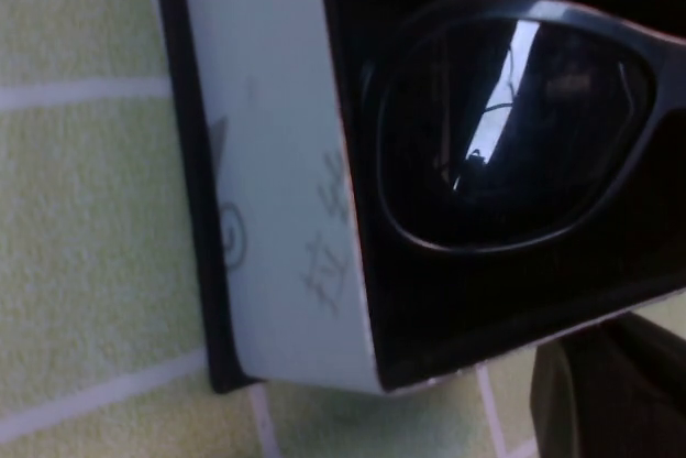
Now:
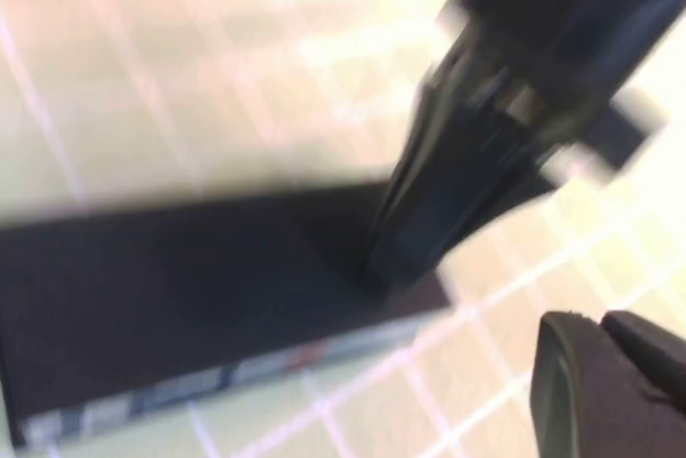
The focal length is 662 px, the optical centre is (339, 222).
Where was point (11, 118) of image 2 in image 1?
out of view
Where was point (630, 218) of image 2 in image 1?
out of view
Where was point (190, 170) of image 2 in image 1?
out of view
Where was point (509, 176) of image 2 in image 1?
moved
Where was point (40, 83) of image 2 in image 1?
out of view
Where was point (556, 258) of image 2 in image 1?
out of view
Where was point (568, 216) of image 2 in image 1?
out of view
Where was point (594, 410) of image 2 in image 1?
on the gripper
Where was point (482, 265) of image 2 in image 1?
out of view
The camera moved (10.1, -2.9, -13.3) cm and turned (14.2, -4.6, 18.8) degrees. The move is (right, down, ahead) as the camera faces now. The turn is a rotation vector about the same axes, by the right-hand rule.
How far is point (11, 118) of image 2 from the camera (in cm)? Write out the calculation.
Same point in image 1: out of view, so can't triangulate
Depth ~ 29.2 cm
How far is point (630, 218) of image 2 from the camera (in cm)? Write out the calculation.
Same point in image 1: out of view, so can't triangulate
Depth ~ 40.8 cm
